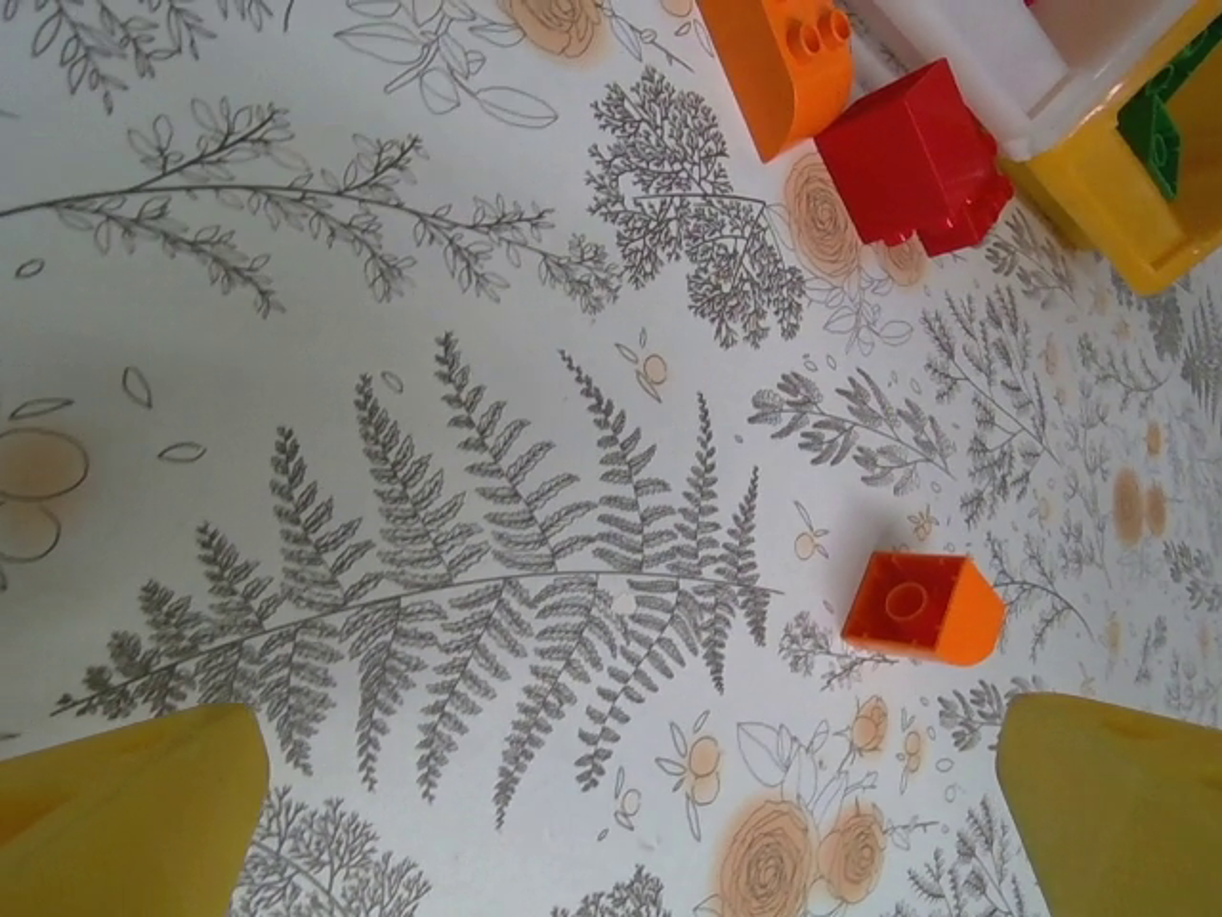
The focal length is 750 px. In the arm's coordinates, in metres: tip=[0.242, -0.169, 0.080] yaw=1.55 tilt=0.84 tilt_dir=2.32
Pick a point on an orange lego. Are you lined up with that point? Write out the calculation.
Orange lego: pixel (927, 606)
Going straight down, the gripper lands at: (415, 661)
Error right in the image ≈ 0.143 m
Error up in the image ≈ 0.002 m
Image right, in the arm's axes = (cos(yaw), sin(yaw)) = (cos(1.55), sin(1.55)) = (0.021, 1.000)
Image up, in the arm's axes = (-sin(yaw), cos(yaw)) = (-1.000, 0.021)
Move = error right · image right + error up · image up = 0.143 · (0.021, 1.000) + 0.002 · (-1.000, 0.021) = (0.001, 0.143) m
Target = tip + move = (0.242, -0.169) + (0.001, 0.143) = (0.243, -0.026) m
Length of the move = √(0.001² + 0.143²) = 0.143 m
Lined up (within 0.02 m)? 0.143 ≥ 0.02, so no
